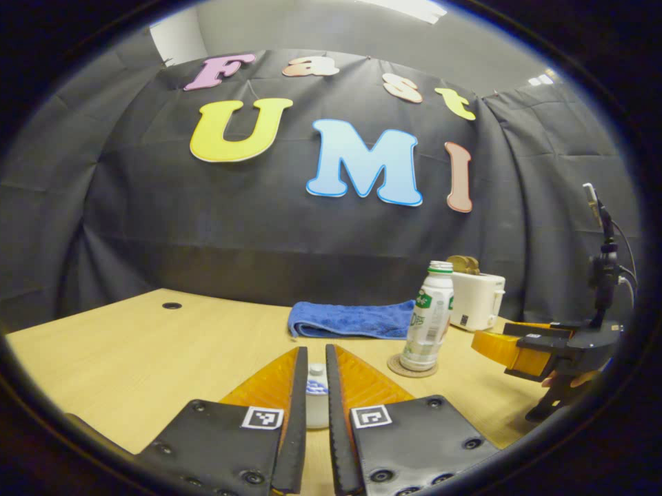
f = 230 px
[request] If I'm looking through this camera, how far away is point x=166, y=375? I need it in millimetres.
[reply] 204 millimetres
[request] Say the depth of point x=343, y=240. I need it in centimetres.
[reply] 70.1 centimetres
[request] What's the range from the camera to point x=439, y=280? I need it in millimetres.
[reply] 306 millimetres
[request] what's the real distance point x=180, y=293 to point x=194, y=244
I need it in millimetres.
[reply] 219 millimetres
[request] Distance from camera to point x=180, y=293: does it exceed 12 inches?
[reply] yes
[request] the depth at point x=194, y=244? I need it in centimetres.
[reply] 63.4 centimetres
